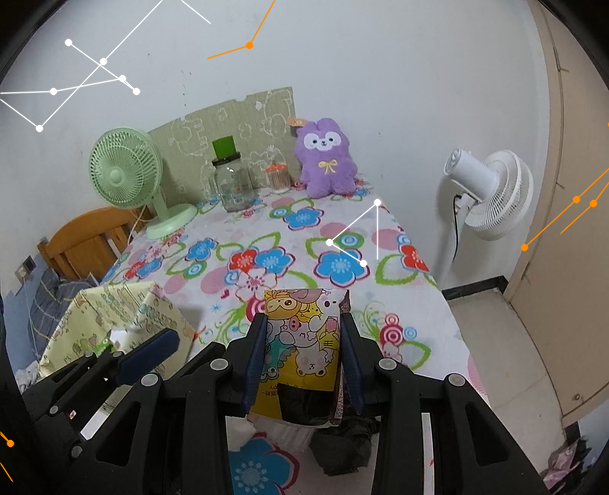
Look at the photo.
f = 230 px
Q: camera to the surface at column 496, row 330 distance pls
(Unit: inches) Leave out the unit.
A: 34
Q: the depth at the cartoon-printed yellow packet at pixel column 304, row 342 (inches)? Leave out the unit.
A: 4
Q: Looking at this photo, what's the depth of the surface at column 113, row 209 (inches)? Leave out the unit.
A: 25
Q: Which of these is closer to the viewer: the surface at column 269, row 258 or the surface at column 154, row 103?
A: surface at column 269, row 258
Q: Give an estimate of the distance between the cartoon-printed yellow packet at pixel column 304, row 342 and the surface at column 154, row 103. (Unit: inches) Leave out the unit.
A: 30
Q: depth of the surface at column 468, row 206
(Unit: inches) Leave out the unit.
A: 22
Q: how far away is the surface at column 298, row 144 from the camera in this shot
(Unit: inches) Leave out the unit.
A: 21
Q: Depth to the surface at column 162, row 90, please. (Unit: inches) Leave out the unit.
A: 18
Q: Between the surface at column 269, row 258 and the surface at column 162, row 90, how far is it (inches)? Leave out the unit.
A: 24
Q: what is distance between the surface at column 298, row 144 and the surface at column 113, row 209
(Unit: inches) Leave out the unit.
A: 27
